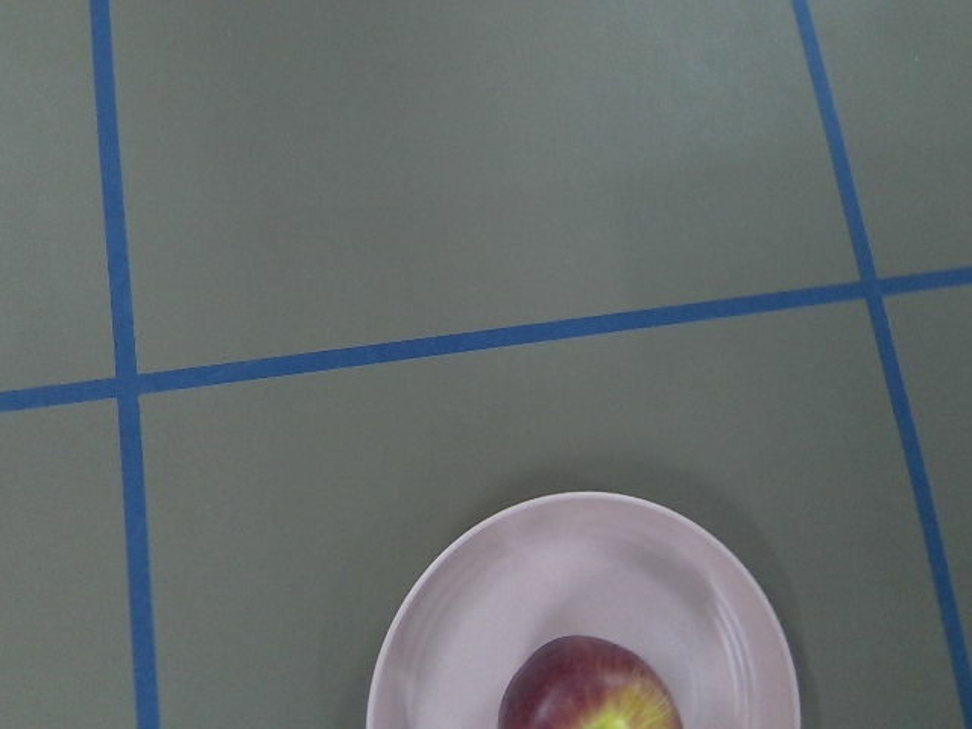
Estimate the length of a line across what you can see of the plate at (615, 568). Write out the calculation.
Physical size ≈ 17.9 cm
Edges: (398, 610), (772, 610)
Size in pixels = 772 − 398 = 374 px
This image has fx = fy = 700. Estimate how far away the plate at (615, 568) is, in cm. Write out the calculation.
Distance from the camera = focal length × physical size ÷ size in pixels = 700 × 17.9 ÷ 374 = 33.5 cm
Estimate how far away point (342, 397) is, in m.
0.36
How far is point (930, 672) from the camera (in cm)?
36.8
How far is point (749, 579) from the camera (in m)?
0.34
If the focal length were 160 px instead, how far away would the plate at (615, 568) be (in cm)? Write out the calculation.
Distance from the camera = focal length × physical size ÷ size in pixels = 160 × 17.9 ÷ 374 = 7.7 cm
